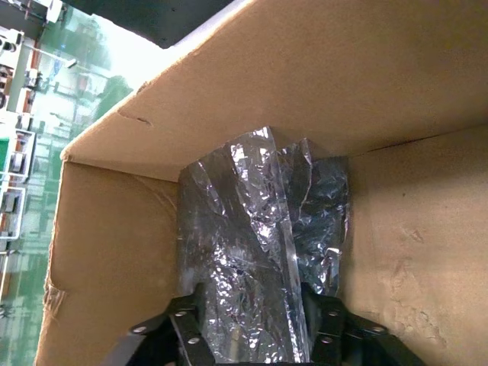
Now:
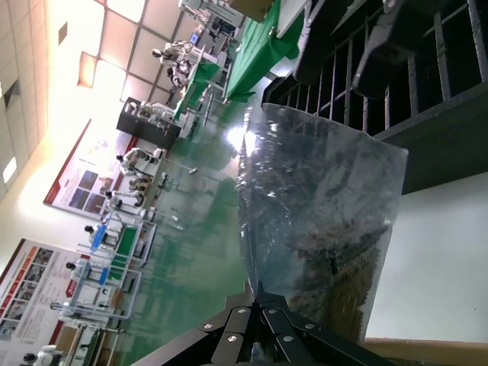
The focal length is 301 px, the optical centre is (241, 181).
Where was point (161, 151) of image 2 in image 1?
[18, 33]
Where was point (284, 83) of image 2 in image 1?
out of view
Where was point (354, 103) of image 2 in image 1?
out of view
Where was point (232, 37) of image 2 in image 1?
out of view
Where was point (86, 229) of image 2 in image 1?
out of view
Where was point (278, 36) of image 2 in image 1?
out of view
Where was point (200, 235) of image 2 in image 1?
hidden
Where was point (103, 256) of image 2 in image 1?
out of view
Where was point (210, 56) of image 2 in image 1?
out of view
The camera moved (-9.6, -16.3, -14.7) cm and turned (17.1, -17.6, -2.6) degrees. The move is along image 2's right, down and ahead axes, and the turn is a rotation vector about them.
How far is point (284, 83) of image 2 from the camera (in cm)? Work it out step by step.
Same point in image 1: out of view, so can't triangulate
Depth ≈ 73.1 cm
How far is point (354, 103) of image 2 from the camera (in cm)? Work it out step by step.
Same point in image 1: out of view, so can't triangulate
Depth ≈ 49.8 cm
